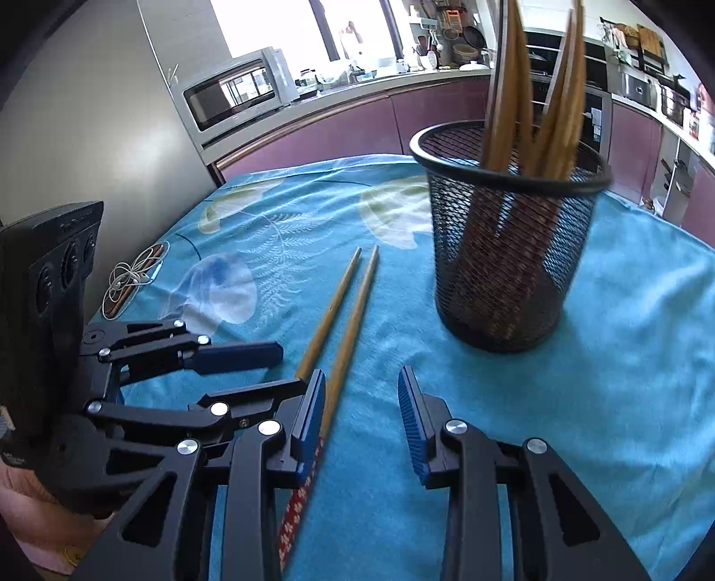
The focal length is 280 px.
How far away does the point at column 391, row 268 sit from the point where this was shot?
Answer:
19.7 cm
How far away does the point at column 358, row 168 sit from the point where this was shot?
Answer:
31.9 cm
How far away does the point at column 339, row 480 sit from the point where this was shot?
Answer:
11.2 cm
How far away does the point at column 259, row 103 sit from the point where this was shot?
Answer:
68.4 cm
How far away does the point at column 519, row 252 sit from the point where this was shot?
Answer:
8.8 cm
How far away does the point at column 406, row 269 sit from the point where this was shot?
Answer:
19.3 cm
